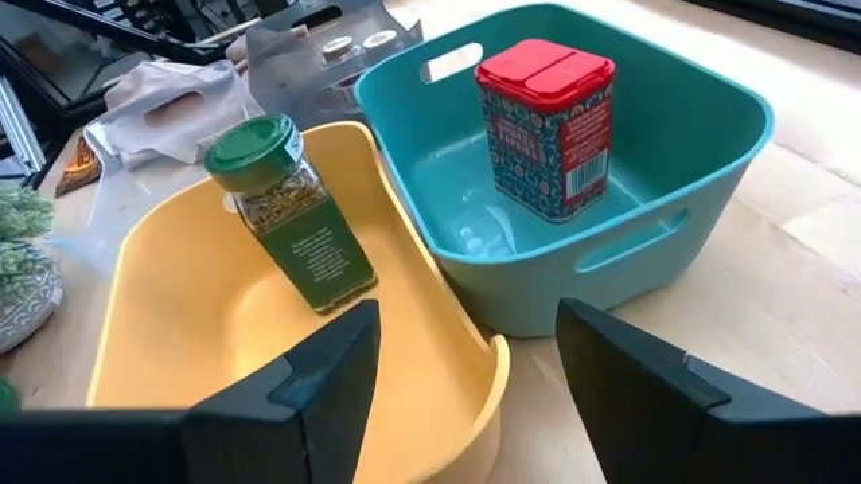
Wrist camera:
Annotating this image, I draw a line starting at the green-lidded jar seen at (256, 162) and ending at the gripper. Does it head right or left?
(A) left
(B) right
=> (B)
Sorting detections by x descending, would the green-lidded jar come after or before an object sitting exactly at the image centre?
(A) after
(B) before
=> (A)
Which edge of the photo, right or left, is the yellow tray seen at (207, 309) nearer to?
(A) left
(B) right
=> (A)
